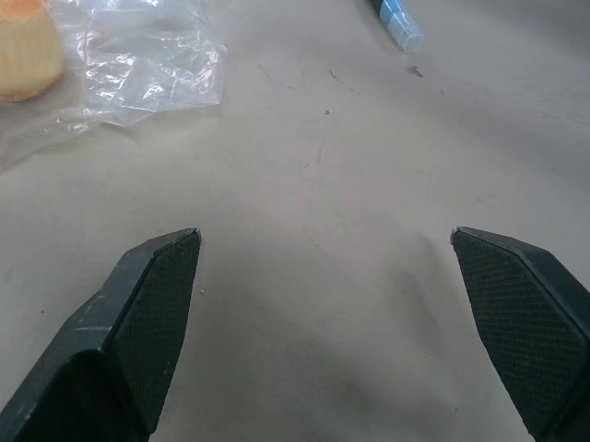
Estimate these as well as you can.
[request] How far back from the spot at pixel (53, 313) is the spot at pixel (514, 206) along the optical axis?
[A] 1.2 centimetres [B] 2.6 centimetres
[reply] [B]
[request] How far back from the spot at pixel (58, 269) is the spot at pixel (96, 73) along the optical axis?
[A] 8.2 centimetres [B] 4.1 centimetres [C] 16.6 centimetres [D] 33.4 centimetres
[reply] [B]
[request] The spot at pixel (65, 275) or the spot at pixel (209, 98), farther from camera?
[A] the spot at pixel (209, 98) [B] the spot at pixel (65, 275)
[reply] [A]
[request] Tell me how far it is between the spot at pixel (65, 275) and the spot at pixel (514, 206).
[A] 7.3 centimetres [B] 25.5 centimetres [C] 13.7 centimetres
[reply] [C]
